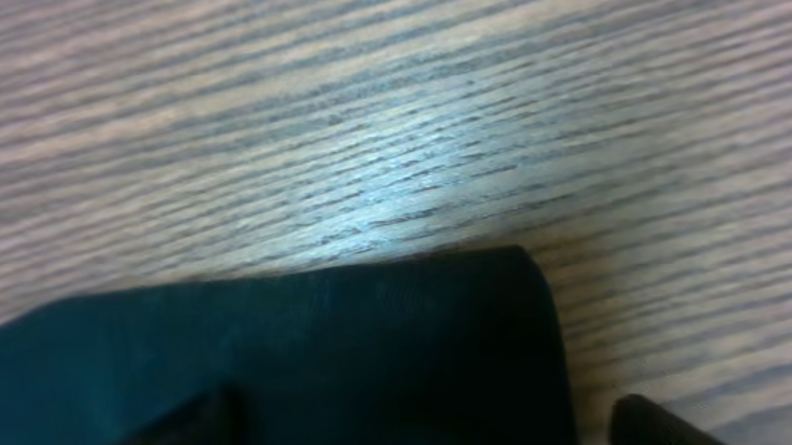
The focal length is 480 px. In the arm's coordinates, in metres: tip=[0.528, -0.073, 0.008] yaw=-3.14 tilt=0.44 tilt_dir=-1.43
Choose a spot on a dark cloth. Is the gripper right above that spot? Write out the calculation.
Dark cloth: at (388, 361)
Going straight down, the gripper lands at: (420, 407)
Offset right in the image ≈ -0.007 m
Offset up in the image ≈ 0.010 m
Image right, in the arm's axes = (cos(yaw), sin(yaw)) = (cos(-3.14), sin(-3.14)) = (-1.000, -0.002)
Image up, in the arm's axes = (-sin(yaw), cos(yaw)) = (0.002, -1.000)
Move = offset right · image right + offset up · image up = -0.007 · (-1.000, -0.002) + 0.010 · (0.002, -1.000) = (0.007, -0.010) m
Goal = tip + move = (0.528, -0.073) + (0.007, -0.010) = (0.535, -0.083) m
Length of the move = √(0.007² + (-0.010)²) = 0.012 m
Lined up (within 0.02 m)? 0.012 < 0.02, so yes
